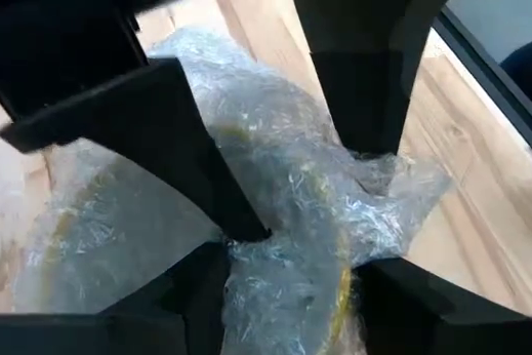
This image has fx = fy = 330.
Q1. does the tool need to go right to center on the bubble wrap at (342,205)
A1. yes

